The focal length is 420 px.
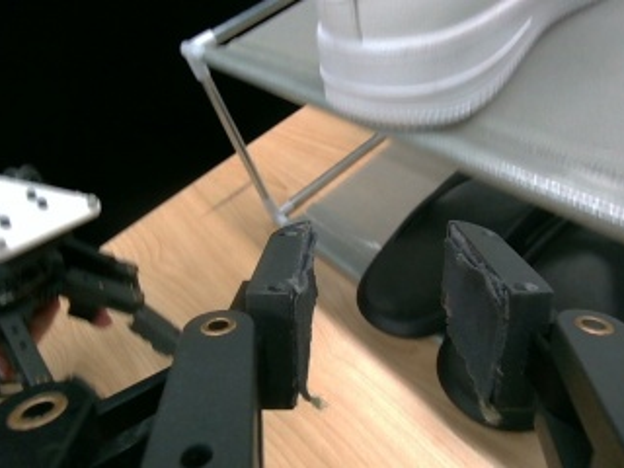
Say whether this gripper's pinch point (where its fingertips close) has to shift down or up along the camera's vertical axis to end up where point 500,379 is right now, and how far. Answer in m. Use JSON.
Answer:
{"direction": "down", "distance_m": 0.018}

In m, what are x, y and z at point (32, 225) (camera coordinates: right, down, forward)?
(-0.142, -0.004, 0.227)

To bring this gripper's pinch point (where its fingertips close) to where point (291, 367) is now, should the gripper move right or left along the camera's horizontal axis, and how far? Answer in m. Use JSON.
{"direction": "left", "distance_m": 0.022}

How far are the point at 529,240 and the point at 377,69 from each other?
0.650ft

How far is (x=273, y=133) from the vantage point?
23.48 inches

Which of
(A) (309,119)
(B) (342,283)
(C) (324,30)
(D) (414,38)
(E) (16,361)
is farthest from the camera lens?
(A) (309,119)

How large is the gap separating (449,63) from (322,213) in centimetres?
29.3

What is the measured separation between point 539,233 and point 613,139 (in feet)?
0.530

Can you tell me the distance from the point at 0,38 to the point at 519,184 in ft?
2.967

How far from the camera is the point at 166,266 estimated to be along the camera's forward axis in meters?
0.476

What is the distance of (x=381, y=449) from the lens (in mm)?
284

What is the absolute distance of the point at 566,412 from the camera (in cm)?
6.4

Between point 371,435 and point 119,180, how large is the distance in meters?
0.895

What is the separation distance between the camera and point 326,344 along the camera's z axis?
13.79 inches

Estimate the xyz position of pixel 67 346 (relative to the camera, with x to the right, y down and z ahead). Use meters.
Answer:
(-0.244, 0.112, 0.442)

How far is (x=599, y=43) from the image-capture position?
7.64 inches

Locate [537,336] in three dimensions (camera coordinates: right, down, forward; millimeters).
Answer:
(40, 18, 71)

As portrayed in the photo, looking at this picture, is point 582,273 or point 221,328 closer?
point 221,328

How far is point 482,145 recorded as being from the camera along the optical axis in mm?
168

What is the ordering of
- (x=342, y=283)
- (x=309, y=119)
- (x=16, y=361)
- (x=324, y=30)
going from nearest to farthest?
(x=324, y=30)
(x=16, y=361)
(x=342, y=283)
(x=309, y=119)

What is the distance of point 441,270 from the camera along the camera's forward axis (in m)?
0.321

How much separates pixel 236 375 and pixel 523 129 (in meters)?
0.159

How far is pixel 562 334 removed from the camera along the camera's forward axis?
0.211ft

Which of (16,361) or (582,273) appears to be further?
(582,273)

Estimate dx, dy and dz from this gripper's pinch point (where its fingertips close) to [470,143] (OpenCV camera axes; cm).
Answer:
(4.8, -4.6, 5.9)

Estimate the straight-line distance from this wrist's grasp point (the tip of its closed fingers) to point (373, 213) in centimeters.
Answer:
32.1
